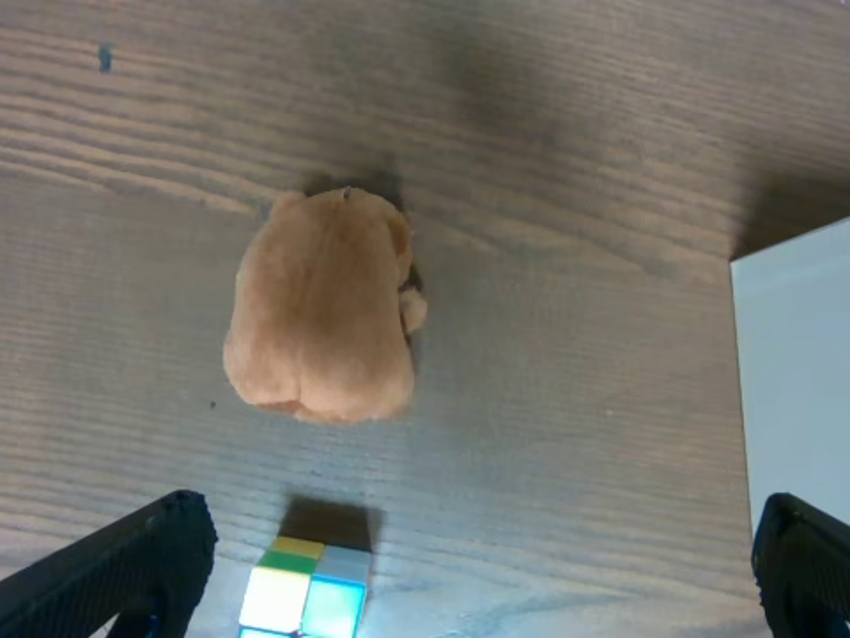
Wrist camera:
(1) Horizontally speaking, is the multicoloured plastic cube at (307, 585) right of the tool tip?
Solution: No
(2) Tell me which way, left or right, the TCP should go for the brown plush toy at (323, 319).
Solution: Left, no doubt.
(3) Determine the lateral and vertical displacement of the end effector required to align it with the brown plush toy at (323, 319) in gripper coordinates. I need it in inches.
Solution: Move 2.4 in left and 1.2 in down.
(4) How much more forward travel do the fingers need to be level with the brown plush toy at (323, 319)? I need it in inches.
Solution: Around 5.4 in forward.
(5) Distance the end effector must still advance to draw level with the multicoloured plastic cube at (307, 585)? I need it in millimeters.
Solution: 105 mm ahead.
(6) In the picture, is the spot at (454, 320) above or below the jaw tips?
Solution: In the picture, the spot at (454, 320) is above the jaw tips.
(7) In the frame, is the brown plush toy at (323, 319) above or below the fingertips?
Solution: The brown plush toy at (323, 319) appears above the fingertips in the frame.
